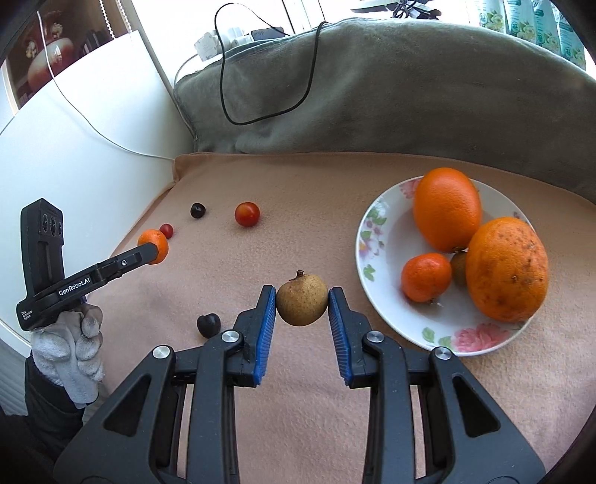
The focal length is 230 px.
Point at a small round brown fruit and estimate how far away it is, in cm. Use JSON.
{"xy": [301, 299], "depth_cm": 11.1}
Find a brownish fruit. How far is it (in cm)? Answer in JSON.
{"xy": [459, 266], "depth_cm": 14.5}
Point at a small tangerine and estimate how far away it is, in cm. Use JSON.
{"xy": [425, 277], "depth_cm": 14.0}
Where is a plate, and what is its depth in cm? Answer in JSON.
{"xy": [376, 238], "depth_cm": 19.3}
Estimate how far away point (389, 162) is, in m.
0.270
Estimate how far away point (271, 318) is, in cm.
10.2
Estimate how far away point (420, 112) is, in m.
0.206
